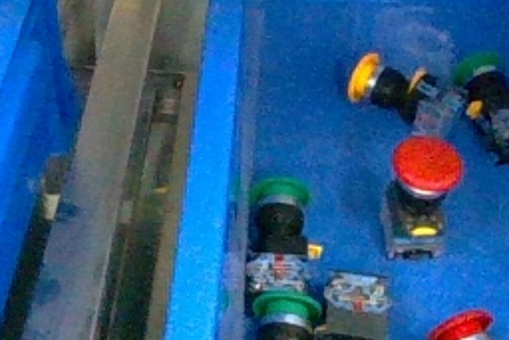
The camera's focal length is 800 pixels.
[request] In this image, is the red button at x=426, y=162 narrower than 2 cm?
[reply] no
